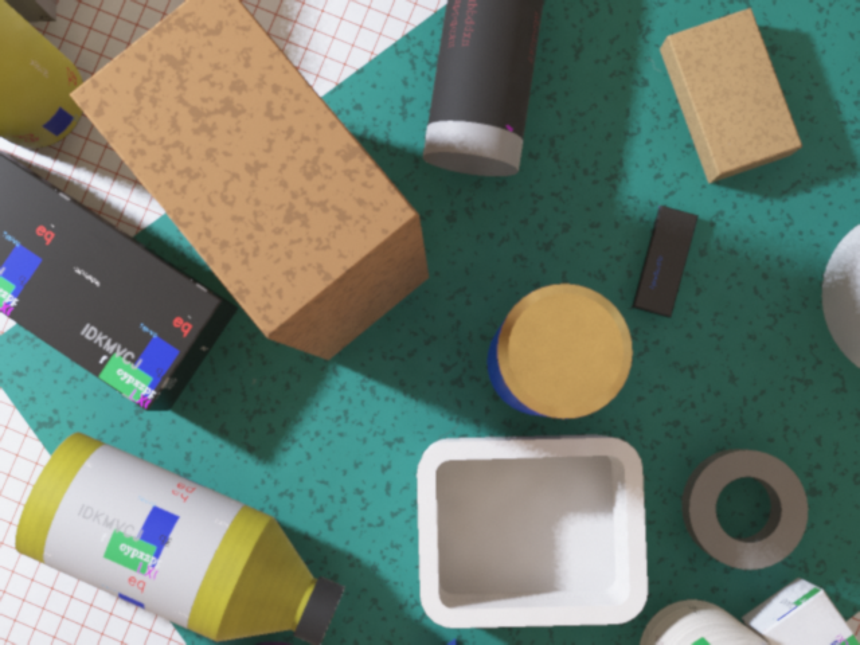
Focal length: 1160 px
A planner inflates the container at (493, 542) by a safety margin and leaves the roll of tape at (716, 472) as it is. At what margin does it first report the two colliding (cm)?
2.7cm
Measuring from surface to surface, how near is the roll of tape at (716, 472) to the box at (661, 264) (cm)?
7.2cm
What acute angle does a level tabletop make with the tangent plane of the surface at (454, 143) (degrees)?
21°
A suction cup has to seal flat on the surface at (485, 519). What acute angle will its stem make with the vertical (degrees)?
0°
